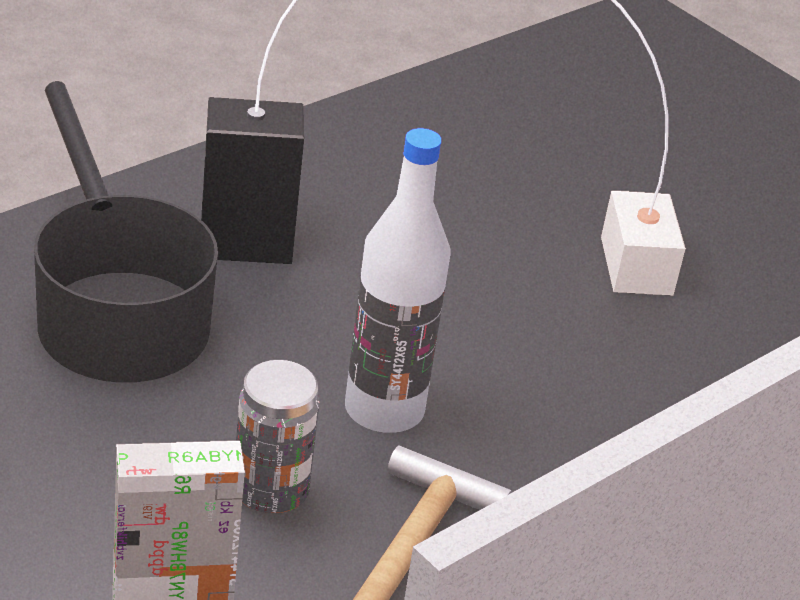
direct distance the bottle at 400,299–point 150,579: 1ft.
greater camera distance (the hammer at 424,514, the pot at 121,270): The pot.
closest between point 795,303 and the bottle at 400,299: The bottle at 400,299.
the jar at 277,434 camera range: 5ft.
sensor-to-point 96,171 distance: 6ft.
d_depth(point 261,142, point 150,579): 1ft.
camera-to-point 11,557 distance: 5ft.
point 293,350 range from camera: 6ft.
